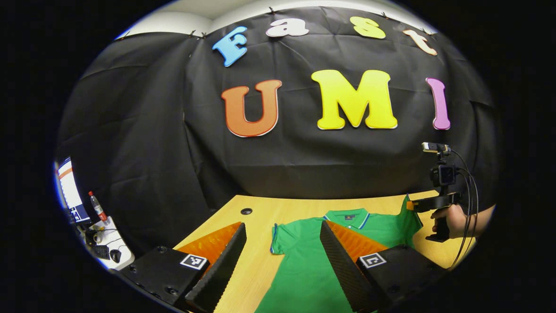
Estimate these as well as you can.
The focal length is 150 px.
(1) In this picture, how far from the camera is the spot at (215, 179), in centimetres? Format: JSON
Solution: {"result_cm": 76.6}
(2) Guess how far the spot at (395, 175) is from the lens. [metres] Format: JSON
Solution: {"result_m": 0.497}
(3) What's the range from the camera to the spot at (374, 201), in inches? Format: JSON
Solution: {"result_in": 20.3}
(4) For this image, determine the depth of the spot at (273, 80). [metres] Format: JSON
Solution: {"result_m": 0.602}
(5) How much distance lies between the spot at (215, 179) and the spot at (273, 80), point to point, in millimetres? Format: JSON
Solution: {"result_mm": 635}
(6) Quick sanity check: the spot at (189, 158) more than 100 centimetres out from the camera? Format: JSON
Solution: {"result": false}
